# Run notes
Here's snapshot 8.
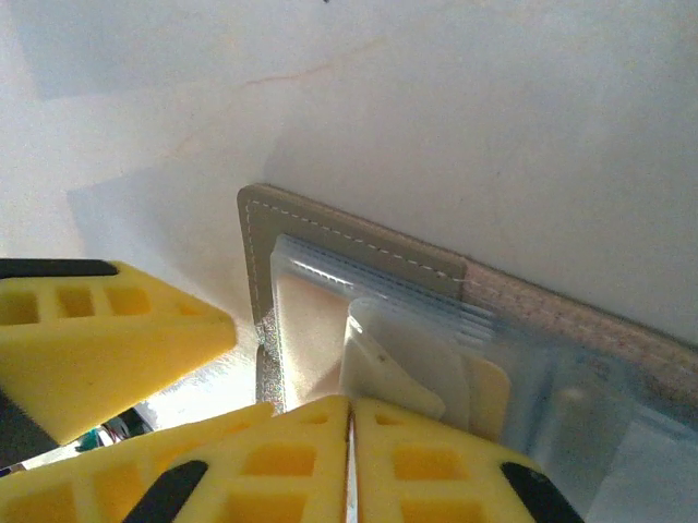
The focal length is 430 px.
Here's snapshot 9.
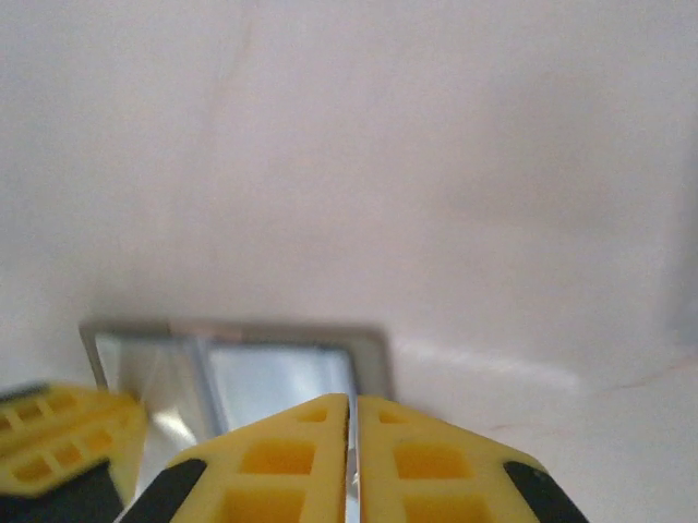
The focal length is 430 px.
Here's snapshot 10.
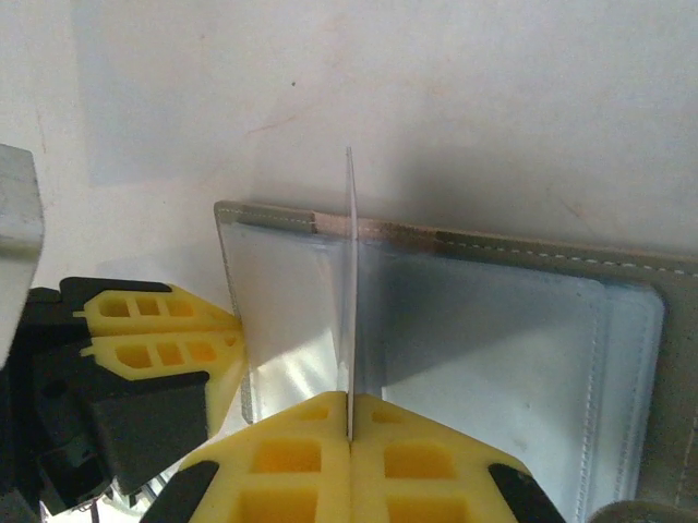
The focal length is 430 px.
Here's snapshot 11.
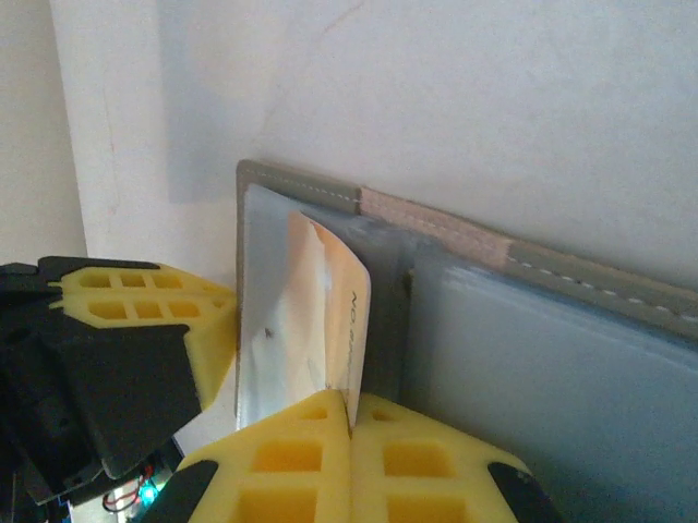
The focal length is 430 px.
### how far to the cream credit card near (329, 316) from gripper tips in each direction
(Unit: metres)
left: 0.006; up: 0.015; forward: 0.017

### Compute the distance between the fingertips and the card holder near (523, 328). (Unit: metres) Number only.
0.042

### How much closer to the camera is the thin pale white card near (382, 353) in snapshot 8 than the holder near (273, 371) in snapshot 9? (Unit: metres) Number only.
0.093

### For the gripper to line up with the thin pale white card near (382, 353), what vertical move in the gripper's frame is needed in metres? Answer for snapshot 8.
up: 0.018

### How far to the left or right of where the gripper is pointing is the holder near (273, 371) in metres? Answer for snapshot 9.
left: 0.033

